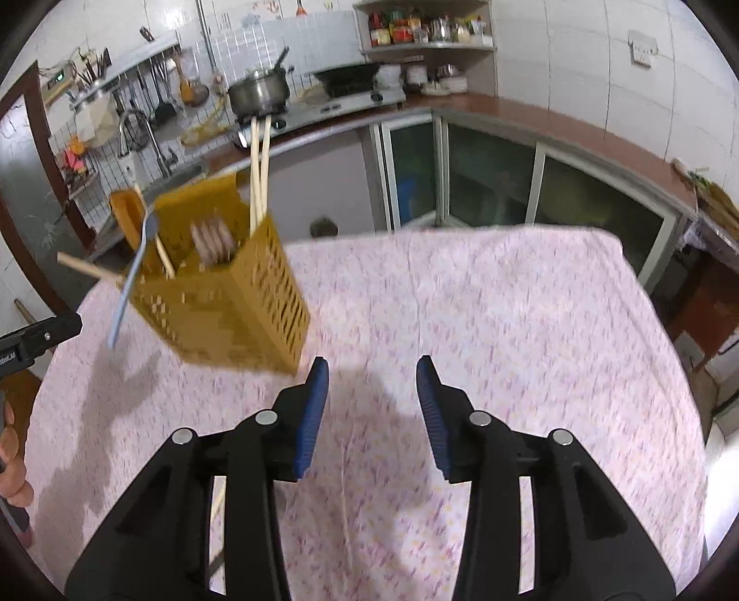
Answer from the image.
between the desk at 508,323 and the brown L-shaped counter at 554,124 which is further from camera Answer: The brown L-shaped counter.
Which is the far one, point 398,263 or point 266,417? Answer: Point 398,263.
Need depth of point 142,297 from the camera. No need to be exact. Answer: 19 centimetres.
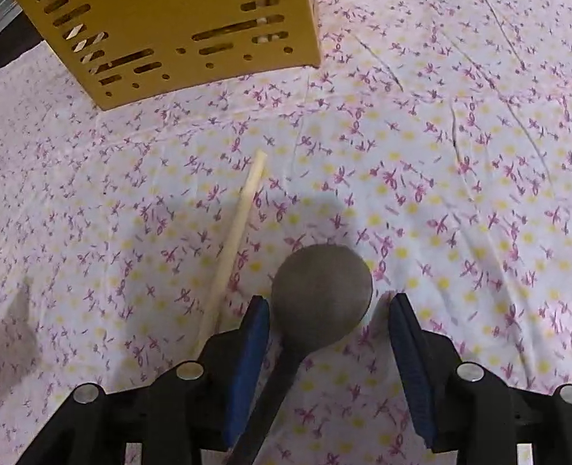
between point 239,185 and the dark spoon at 319,294 which is further from camera Answer: Point 239,185.
Which is the far one, point 469,348 or point 147,4? Answer: Point 147,4.
Need depth of the table at 555,173 from the camera. No need to be exact. Answer: 12 centimetres.
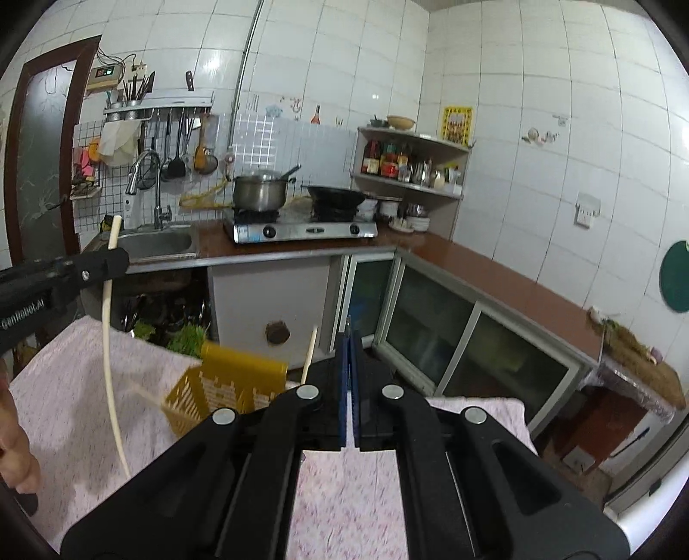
between the yellow utensil basket at 224,392 and point 353,167 which is further from camera Answer: Point 353,167.
Which is the far one, point 184,386 or point 333,215? Answer: Point 333,215.
Need depth of point 128,186 from the camera. No need to be exact. Answer: 75 centimetres.
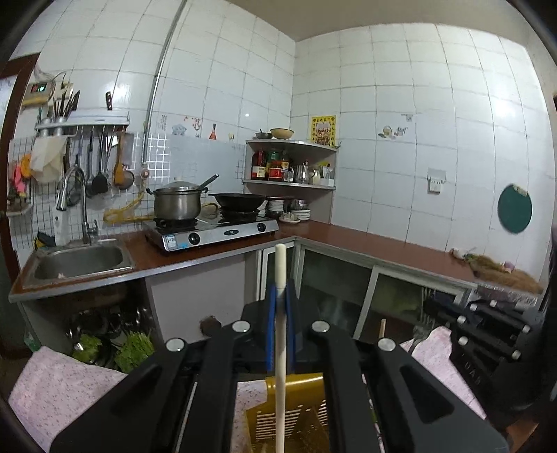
between the long cream chopstick at 280,348 and point 231,144 which is further from camera Answer: Point 231,144.
Which is the far one, point 232,138 or point 190,361? Answer: Point 232,138.
Need depth of point 142,177 from the camera. No need to be exact. Answer: 99 centimetres.
